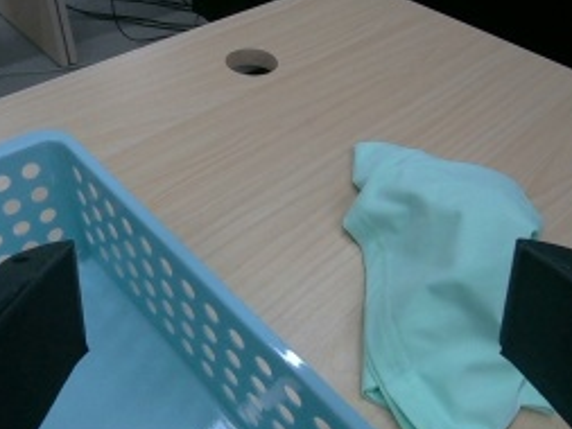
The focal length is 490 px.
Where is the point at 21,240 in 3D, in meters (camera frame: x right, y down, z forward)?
(-0.142, 0.014, 0.254)

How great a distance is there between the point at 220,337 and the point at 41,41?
1.82 m

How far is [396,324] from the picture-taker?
0.820 ft

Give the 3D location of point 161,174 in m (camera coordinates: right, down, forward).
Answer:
(-0.089, -0.028, 0.345)

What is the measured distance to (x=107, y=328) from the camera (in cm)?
25.6

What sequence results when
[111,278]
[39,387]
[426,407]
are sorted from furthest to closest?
1. [111,278]
2. [426,407]
3. [39,387]

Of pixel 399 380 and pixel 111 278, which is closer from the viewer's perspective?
pixel 399 380

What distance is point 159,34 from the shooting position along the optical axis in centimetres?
181.5

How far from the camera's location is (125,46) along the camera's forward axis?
1750 mm

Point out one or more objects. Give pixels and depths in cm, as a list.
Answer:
- mint-green cloth (439, 260): 25.4 cm
- blue perforated basket (148, 260): 22.0 cm

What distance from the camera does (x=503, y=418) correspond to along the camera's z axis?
241 mm

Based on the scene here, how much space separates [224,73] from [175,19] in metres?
1.64

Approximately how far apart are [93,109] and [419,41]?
0.34 metres

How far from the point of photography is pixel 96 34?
1.78 m

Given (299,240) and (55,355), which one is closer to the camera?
(55,355)

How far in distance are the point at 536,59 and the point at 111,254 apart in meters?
0.47

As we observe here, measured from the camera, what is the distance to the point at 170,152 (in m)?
0.36

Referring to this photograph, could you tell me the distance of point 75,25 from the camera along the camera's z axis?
181.8cm
